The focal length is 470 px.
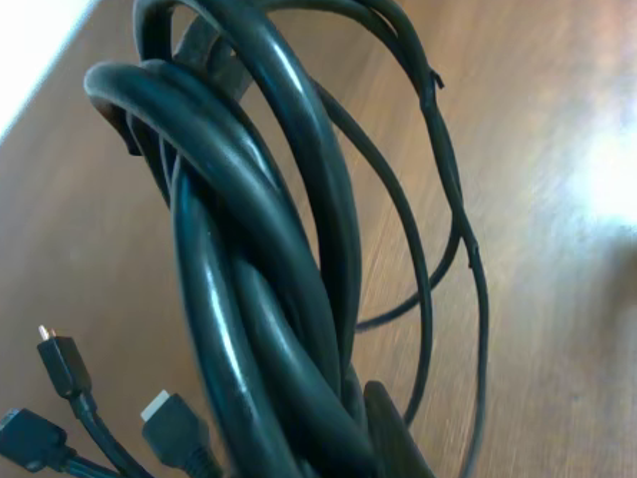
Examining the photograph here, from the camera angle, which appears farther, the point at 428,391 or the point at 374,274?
the point at 374,274

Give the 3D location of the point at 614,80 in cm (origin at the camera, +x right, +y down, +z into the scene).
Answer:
(27.1, -14.5, 40.7)

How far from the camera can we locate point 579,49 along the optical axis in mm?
431

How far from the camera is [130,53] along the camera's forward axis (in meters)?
0.583

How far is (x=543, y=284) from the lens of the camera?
13.53 inches

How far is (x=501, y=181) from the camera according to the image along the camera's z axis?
390 millimetres

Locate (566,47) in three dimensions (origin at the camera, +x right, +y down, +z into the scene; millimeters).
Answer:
(240, -186, 436)

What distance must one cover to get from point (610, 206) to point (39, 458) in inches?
15.59

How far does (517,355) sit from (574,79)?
26.8cm

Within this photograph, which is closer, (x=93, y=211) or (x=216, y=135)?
(x=216, y=135)

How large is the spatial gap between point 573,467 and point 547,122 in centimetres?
28.1

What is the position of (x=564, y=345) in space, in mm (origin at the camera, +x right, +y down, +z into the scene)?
(176, 77, 321)

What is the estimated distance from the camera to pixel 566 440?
0.296m

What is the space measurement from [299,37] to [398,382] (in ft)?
1.282

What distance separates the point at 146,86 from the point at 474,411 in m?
0.316

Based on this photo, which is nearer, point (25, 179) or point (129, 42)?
point (25, 179)

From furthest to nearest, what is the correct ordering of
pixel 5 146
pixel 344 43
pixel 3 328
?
1. pixel 5 146
2. pixel 344 43
3. pixel 3 328

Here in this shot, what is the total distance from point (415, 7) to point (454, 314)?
0.349 metres

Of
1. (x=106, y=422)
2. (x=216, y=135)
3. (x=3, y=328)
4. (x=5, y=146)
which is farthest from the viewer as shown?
(x=5, y=146)

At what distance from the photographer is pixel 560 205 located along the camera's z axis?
0.367m

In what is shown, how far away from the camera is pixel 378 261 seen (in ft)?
1.263

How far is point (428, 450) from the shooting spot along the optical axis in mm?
314

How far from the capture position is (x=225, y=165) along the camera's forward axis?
6.6 cm
